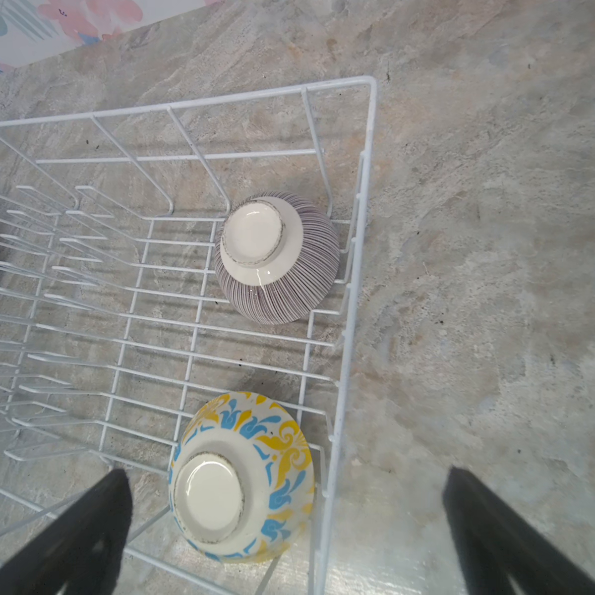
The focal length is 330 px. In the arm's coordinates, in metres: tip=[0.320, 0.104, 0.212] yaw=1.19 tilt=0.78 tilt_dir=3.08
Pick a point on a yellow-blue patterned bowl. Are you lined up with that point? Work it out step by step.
Yellow-blue patterned bowl: at (242, 469)
Spot straight below the gripper: (357, 425)
Offset right in the picture ≈ -0.070 m
Offset up in the picture ≈ -0.022 m
Picture right, in the arm's axes = (cos(yaw), sin(yaw)) = (cos(1.19), sin(1.19)) = (0.372, 0.928)
Picture up, in the arm's axes = (-sin(yaw), cos(yaw)) = (-0.928, 0.372)
Move = offset right * picture right + offset up * picture up = -0.070 * (0.372, 0.928) + (-0.022) * (-0.928, 0.372) = (-0.006, -0.073) m
New position = tip + move = (0.320, 0.104) + (-0.006, -0.073) = (0.314, 0.031) m
Length of the move = sqrt((-0.006)^2 + (-0.073)^2) = 0.073 m
Lined up (within 0.02 m)? 0.073 >= 0.02, so no
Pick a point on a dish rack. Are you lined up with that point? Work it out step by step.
Dish rack: at (107, 337)
Spot straight below the gripper: (357, 425)
Offset right in the picture ≈ -0.254 m
Offset up in the picture ≈ 0.080 m
Picture right, in the arm's axes = (cos(yaw), sin(yaw)) = (cos(1.19), sin(1.19)) = (0.372, 0.928)
Picture up, in the arm's axes = (-sin(yaw), cos(yaw)) = (-0.928, 0.372)
Move = offset right * picture right + offset up * picture up = -0.254 * (0.372, 0.928) + 0.080 * (-0.928, 0.372) = (-0.169, -0.206) m
New position = tip + move = (0.320, 0.104) + (-0.169, -0.206) = (0.151, -0.102) m
Length of the move = sqrt((-0.169)^2 + (-0.206)^2) = 0.266 m
Lined up (within 0.02 m)? 0.266 >= 0.02, so no
